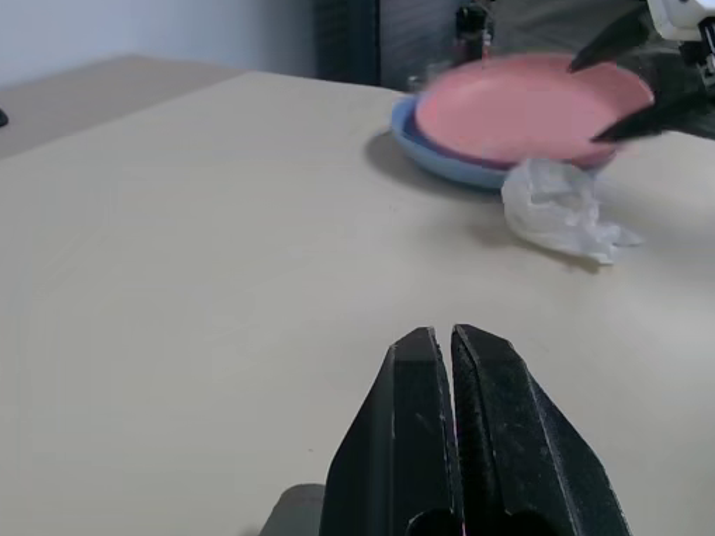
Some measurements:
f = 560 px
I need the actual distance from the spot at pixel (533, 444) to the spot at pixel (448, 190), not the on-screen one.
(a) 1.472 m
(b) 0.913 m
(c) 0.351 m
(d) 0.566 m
(c)
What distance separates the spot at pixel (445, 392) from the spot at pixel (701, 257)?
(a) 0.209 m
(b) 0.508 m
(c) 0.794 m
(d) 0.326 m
(d)
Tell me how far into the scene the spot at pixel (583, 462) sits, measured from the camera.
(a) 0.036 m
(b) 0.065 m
(b)
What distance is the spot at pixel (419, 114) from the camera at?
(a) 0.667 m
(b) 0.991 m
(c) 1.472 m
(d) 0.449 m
(d)
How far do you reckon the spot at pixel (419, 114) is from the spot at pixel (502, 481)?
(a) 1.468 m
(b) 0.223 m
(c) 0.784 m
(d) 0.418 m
(d)
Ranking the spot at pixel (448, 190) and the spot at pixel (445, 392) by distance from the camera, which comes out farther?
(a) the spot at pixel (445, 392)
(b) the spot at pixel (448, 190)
(b)
